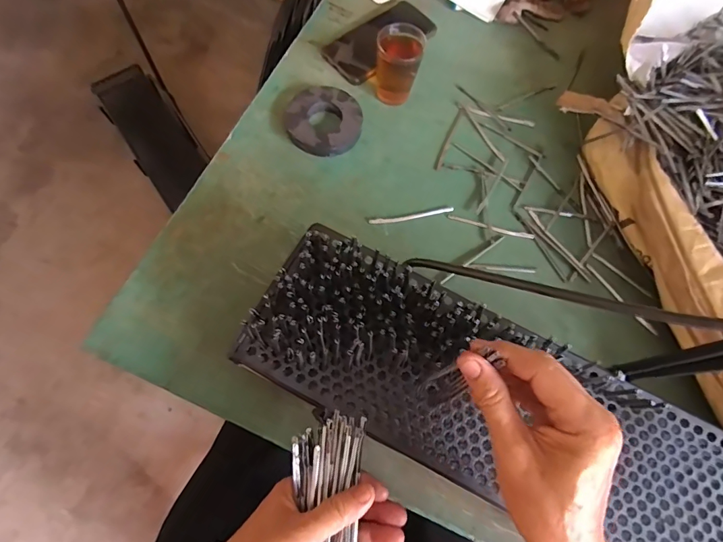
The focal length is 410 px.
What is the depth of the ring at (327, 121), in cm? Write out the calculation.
Endpoints: (283, 121), (363, 121)
Physical size ≈ 10.2 cm
Size in the image = 363 - 283 = 80 px
Distance from the camera = focal length × physical size / size in the image = 410 × 10.2 / 80 = 52.3 cm
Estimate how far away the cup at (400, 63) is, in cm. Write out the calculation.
Endpoints: (401, 22), (399, 105)
Physical size ≈ 10.5 cm
Size in the image = √((401 - 399)² + (105 - 22)²) = 83 px
Distance from the camera = focal length × physical size / size in the image = 410 × 10.5 / 83 = 51.9 cm
